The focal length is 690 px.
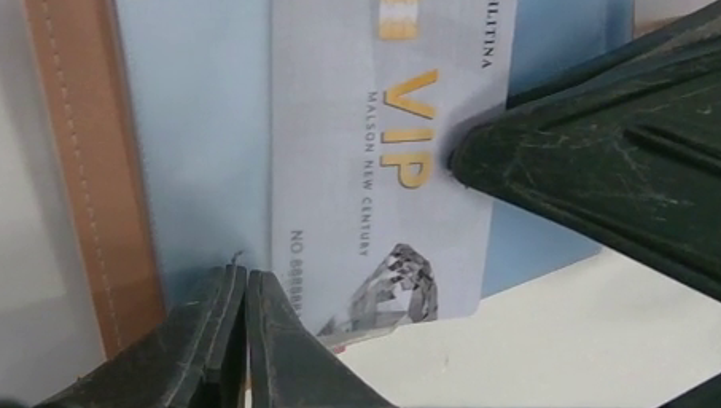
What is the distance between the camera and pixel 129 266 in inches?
5.39

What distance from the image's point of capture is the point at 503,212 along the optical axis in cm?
18.6

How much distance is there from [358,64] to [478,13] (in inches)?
1.14

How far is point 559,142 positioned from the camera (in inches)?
5.95

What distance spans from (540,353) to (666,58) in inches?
4.44

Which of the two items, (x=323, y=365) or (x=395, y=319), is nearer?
(x=323, y=365)

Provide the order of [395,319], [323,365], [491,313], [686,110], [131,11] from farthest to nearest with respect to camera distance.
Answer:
1. [491,313]
2. [395,319]
3. [686,110]
4. [131,11]
5. [323,365]

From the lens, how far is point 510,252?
0.19 m

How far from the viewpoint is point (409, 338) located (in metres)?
0.19

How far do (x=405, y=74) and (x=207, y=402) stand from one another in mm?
87

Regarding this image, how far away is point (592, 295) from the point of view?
0.771 feet

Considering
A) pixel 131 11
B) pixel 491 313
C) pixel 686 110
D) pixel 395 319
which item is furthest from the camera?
pixel 491 313

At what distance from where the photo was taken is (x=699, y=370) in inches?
11.35

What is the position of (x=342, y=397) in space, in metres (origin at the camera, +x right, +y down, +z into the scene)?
(-0.002, 0.022, 0.079)

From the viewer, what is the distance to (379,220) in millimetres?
161

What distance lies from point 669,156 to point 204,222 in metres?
0.10

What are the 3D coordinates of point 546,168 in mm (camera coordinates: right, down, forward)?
(39, -8, 153)

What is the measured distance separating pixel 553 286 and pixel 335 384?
0.500ft

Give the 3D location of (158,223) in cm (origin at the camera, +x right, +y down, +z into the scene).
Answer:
(-4.1, 0.4, 13.7)

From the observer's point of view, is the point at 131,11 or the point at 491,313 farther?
the point at 491,313

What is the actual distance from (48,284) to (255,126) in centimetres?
5.3

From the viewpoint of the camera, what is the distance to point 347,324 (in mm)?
167

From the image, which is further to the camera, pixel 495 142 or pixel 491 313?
pixel 491 313
